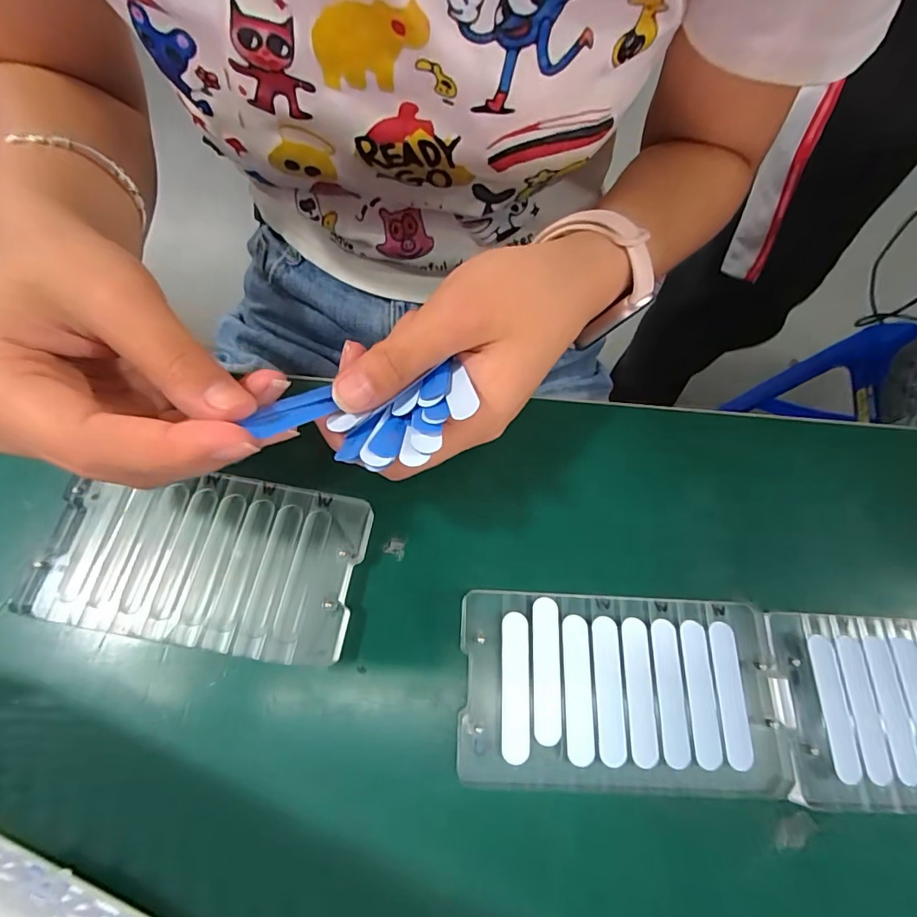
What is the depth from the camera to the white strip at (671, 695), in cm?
18.4
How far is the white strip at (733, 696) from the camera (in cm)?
18.3
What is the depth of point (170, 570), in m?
0.189
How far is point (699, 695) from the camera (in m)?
0.181
